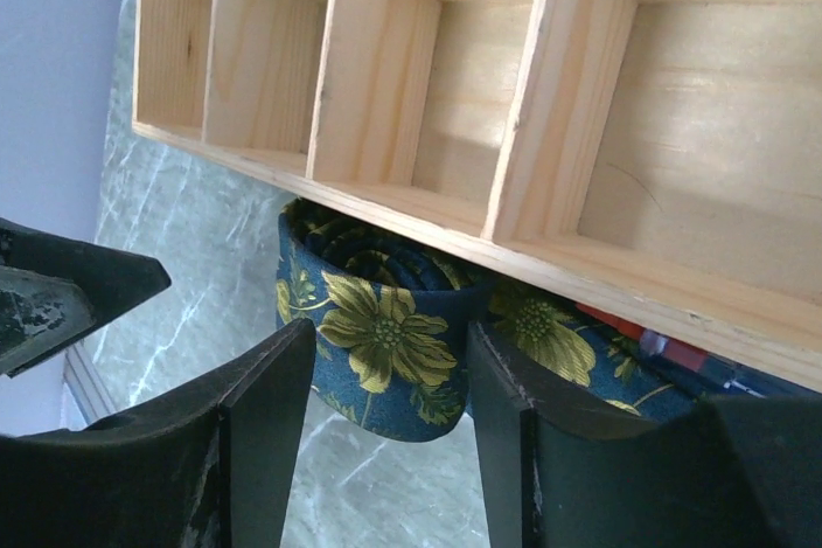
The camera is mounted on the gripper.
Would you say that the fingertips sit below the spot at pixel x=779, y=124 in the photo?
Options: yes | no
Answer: yes
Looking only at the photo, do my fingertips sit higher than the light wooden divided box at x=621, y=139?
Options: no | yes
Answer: no
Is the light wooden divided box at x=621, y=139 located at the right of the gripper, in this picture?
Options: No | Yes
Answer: Yes
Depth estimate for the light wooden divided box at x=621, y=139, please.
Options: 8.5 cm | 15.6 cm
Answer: 15.6 cm
